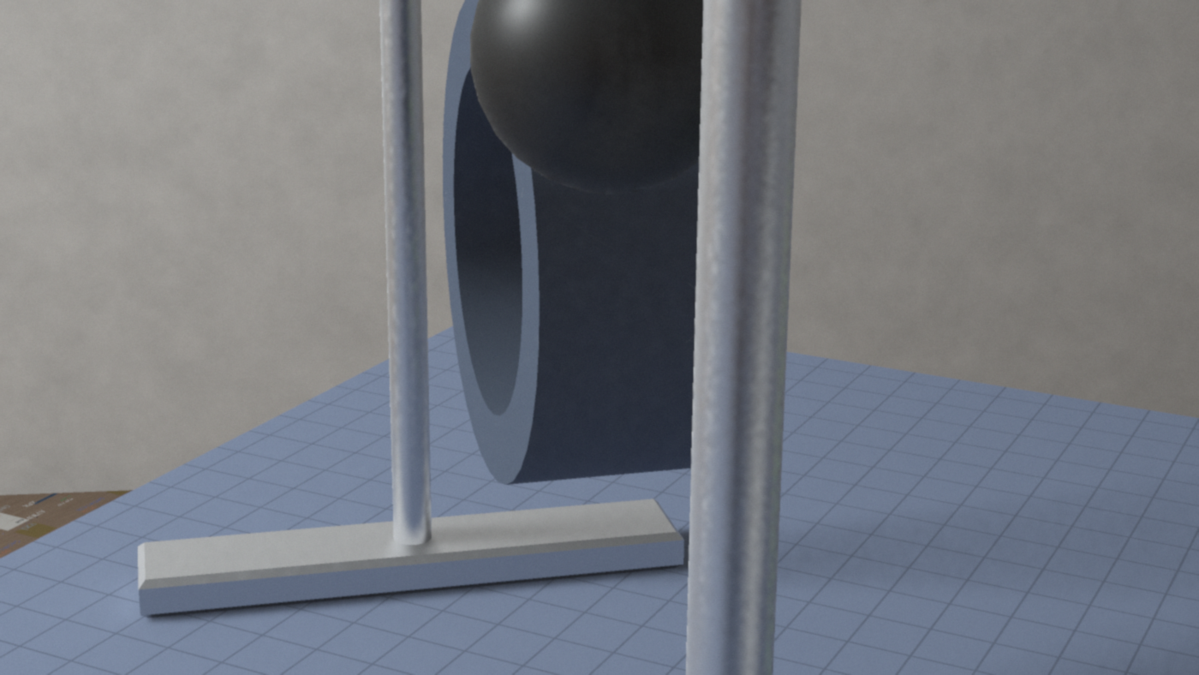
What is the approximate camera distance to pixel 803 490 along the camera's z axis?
0.631 meters

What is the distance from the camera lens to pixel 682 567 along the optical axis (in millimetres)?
573

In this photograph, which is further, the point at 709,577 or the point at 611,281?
the point at 611,281

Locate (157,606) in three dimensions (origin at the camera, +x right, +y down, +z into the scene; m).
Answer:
(-0.125, 0.076, 0.534)

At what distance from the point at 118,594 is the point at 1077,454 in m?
0.332

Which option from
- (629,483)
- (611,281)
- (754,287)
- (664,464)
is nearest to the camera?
(754,287)

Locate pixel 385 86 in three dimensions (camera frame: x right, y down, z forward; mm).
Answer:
(-59, -69, 517)

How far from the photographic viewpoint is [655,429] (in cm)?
38.2

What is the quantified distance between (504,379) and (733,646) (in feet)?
0.648

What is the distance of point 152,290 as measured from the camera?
2.640 meters

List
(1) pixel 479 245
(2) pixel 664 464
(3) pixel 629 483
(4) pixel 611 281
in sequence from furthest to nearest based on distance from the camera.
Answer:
(3) pixel 629 483
(1) pixel 479 245
(2) pixel 664 464
(4) pixel 611 281

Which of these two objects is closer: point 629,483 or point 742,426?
point 742,426

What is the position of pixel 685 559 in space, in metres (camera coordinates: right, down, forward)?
(0.026, 0.068, 0.578)

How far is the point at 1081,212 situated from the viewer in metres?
2.776

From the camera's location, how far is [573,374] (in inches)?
14.39

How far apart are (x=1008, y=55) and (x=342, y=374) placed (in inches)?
41.65

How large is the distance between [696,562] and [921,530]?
376 mm

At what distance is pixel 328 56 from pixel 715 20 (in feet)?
7.909

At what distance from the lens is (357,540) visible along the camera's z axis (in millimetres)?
560

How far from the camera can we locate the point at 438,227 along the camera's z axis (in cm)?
266.3

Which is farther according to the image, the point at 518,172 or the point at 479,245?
the point at 479,245

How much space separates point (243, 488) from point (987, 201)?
224.6 cm

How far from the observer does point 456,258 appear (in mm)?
443
